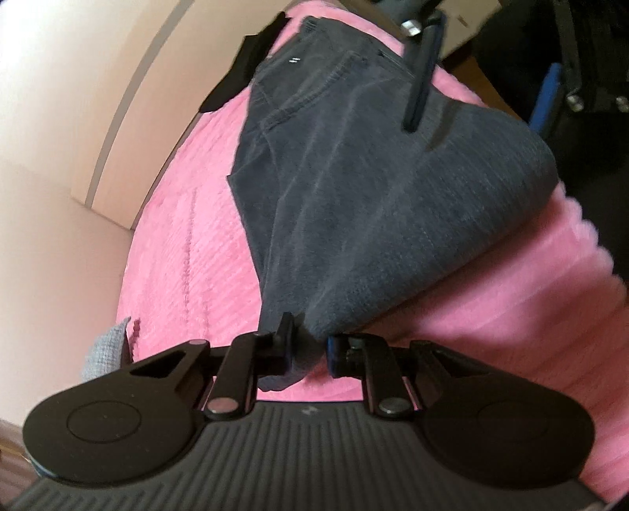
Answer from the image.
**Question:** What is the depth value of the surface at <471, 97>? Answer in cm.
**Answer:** 16.3 cm

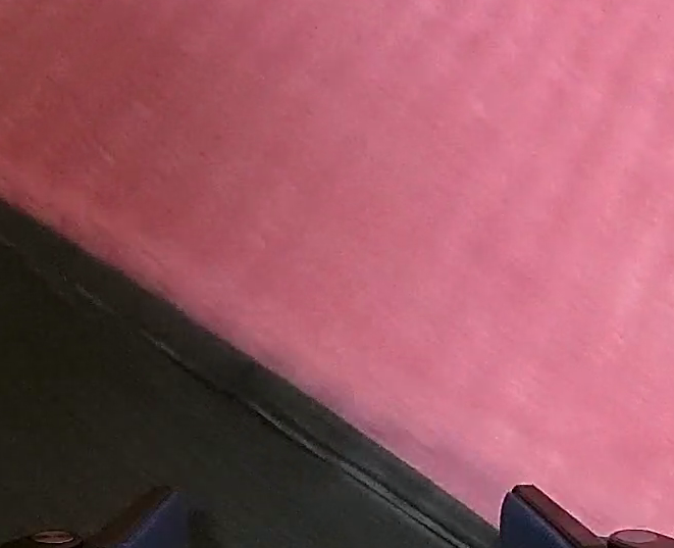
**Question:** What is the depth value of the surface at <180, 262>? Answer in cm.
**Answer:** 21.0 cm

